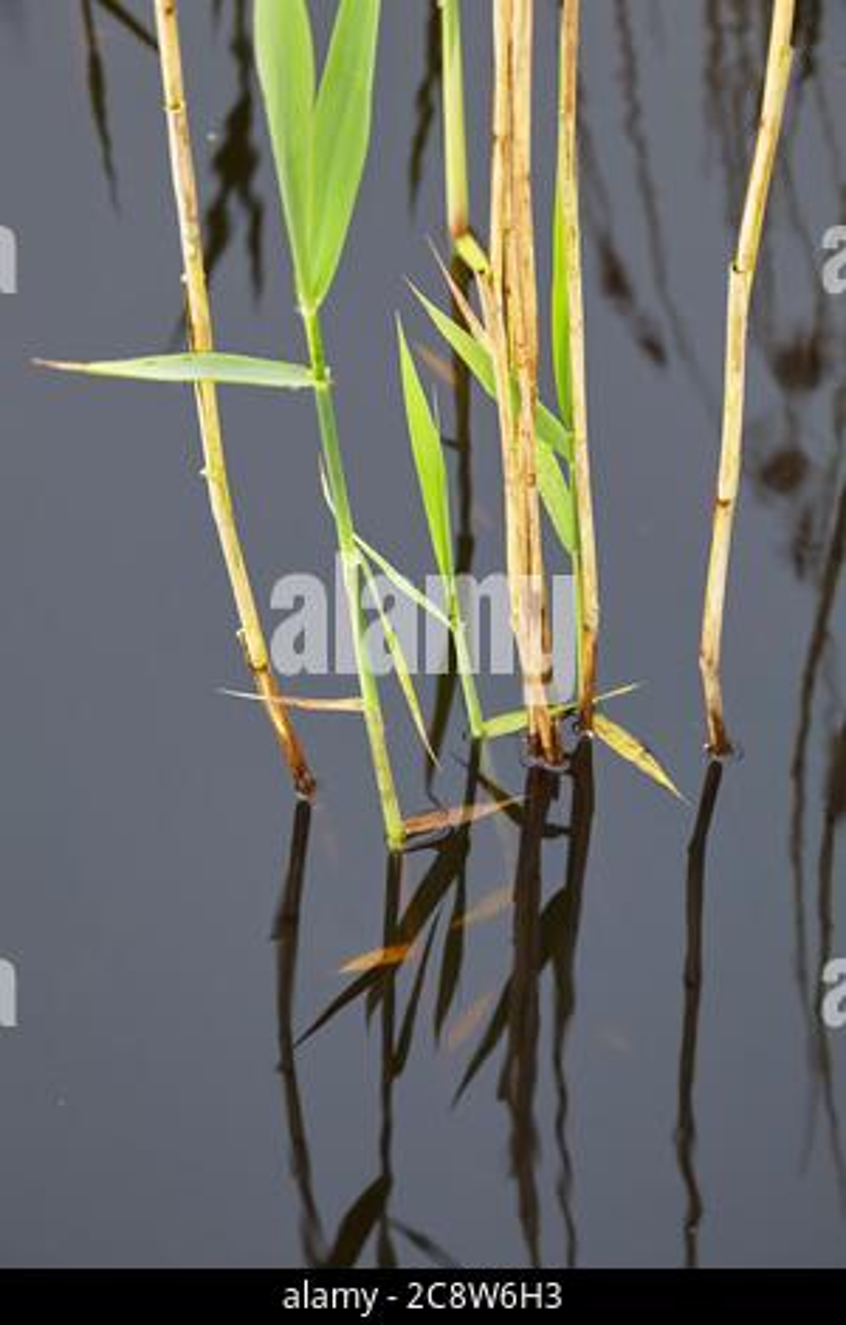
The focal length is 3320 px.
Determine the distance from the green reed leaf seen at column 427, row 460 to the green grass blade seen at column 198, row 370. [feet] ~0.5 ft
Figure out whether the surface at column 224, row 669 or the green grass blade seen at column 198, row 370 is nearer the camera. The green grass blade seen at column 198, row 370
Which is more close to camera, the surface at column 77, row 641 or the surface at column 122, row 15? The surface at column 77, row 641
the depth at the surface at column 587, row 827? [feet] ~5.5 ft
Compute the depth of the green reed leaf seen at column 427, row 460 in camera coordinates. [feet] ~5.2 ft
how far away is the surface at column 122, row 15 from the surface at column 224, row 669
[feet] ~1.8 ft
Determine the distance from the surface at column 77, row 641 to the surface at column 587, row 827. [feet] ~0.9 ft
